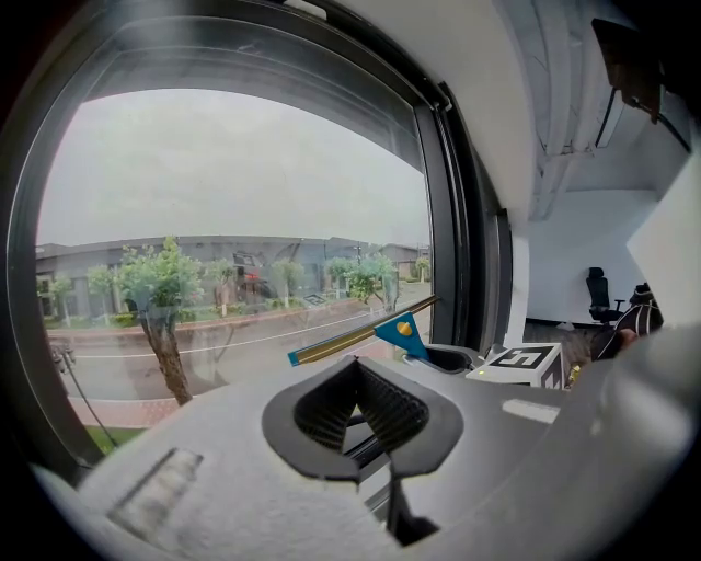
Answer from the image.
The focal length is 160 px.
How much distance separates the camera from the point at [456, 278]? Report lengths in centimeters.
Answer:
33.9 cm from the camera.
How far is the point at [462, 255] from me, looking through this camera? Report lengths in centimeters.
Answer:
Roughly 32.4 cm from the viewpoint.
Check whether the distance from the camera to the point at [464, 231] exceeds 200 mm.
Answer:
yes
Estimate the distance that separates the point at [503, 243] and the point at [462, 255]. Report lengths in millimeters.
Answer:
Somewhere around 1736 mm.
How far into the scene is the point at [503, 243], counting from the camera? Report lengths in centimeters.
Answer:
Close to 137.5 cm.
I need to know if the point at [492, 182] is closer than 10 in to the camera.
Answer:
no
